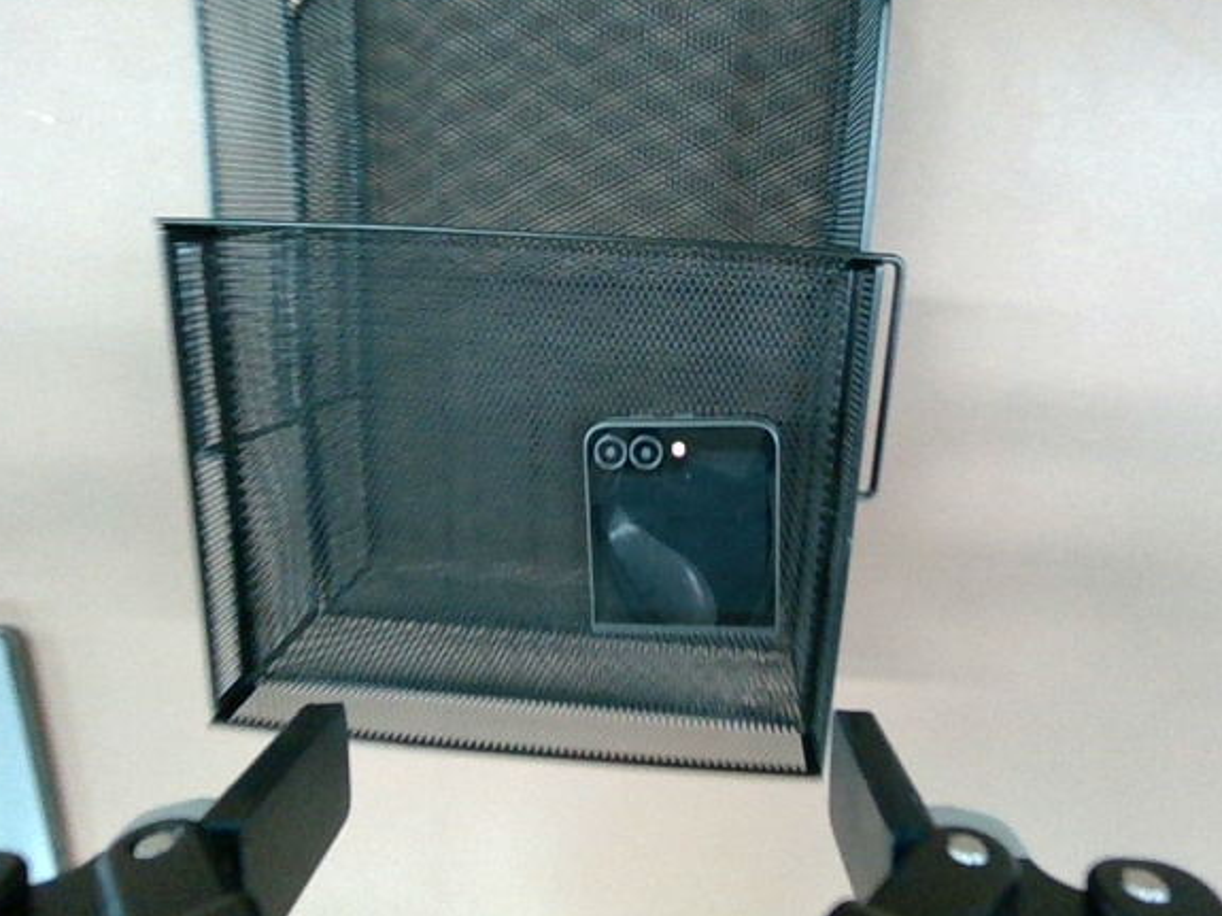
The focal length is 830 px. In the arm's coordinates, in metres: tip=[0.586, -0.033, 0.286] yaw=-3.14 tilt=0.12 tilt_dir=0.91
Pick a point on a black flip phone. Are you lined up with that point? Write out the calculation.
Black flip phone: pixel (681, 526)
Going straight down, the gripper lands at: (648, 509)
Error right in the picture ≈ 0.012 m
Error up in the picture ≈ -0.006 m
Picture right, in the arm's axes = (cos(yaw), sin(yaw)) = (cos(-3.14), sin(-3.14)) = (-1.000, -0.002)
Picture up, in the arm's axes = (-sin(yaw), cos(yaw)) = (0.002, -1.000)
Move = error right × picture right + error up × picture up = 0.012 × (-1.000, -0.002) + (-0.006) × (0.002, -1.000) = (-0.012, 0.006) m
Target = tip + move = (0.586, -0.033) + (-0.012, 0.006) = (0.574, -0.027) m
Length of the move = √((-0.012)² + 0.006²) = 0.013 m
Lined up (within 0.02 m)? 0.013 < 0.02, so yes
